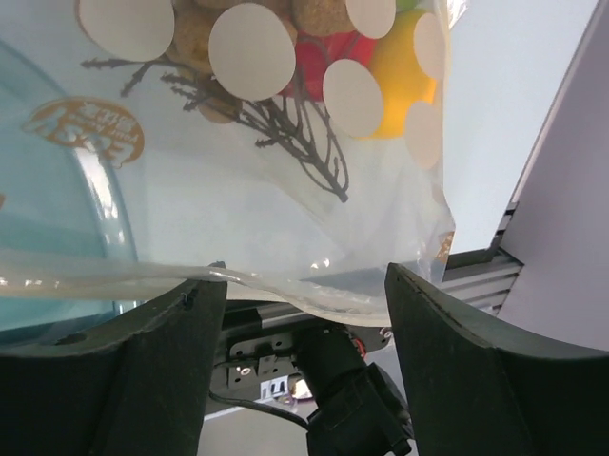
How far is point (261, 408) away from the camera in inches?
14.71

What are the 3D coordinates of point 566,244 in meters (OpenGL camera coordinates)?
(0.323, -0.018, -0.462)

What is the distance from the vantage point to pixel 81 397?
5.9 cm

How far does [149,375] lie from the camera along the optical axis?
83 millimetres

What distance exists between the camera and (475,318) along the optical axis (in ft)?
0.300

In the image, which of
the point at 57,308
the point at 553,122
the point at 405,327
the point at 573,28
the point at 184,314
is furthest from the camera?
the point at 553,122

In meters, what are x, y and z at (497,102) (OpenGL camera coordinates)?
(0.177, 0.120, -0.346)

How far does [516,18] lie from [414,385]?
32.6cm

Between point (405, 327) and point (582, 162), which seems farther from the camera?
point (582, 162)

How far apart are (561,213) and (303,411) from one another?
40.7 centimetres

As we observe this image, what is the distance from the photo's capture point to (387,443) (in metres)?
0.269

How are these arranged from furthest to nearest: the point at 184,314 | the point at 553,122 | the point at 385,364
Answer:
the point at 385,364 > the point at 553,122 > the point at 184,314

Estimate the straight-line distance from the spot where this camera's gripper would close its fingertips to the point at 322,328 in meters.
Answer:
0.257

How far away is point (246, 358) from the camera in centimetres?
37.0

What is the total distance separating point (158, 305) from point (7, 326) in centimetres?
24.1

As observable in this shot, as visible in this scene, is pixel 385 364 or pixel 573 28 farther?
pixel 385 364

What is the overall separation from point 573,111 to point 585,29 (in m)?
0.084

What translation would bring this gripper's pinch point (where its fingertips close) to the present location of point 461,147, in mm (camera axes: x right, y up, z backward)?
(149, 97, -207)

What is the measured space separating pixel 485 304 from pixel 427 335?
48.5 centimetres

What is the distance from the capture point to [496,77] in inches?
13.00

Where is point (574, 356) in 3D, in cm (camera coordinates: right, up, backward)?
(4.2, -2.0, -5.9)

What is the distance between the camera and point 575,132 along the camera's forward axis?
41.9cm

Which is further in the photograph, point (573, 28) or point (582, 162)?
point (582, 162)

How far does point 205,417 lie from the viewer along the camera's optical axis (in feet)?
1.302

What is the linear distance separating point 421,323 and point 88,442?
0.087 m

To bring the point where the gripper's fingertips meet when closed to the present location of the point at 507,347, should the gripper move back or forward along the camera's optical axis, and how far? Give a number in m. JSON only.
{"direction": "back", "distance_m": 0.079}

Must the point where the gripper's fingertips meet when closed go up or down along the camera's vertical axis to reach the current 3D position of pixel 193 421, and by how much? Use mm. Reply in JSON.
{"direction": "down", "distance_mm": 42}
